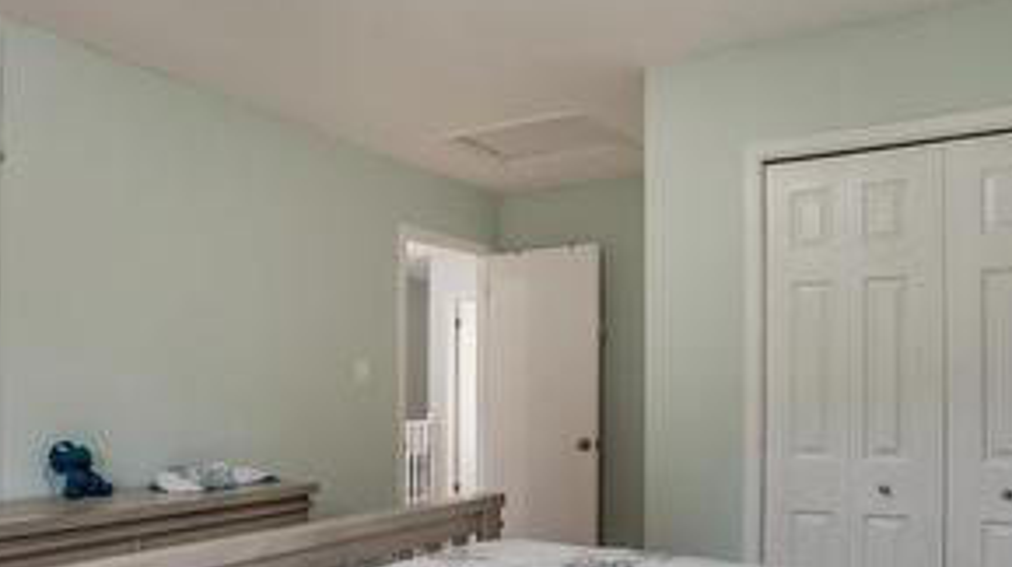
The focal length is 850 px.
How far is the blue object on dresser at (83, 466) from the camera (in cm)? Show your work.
Edge pixels: (52, 444), (112, 494)
True size ≈ 25.6 cm
Size in pixels = √((112 - 52)² + (494 - 444)²) = 78 px
Depth = focal length · true size / size in pixels = 850 · 25.6 / 78 = 279.0 cm
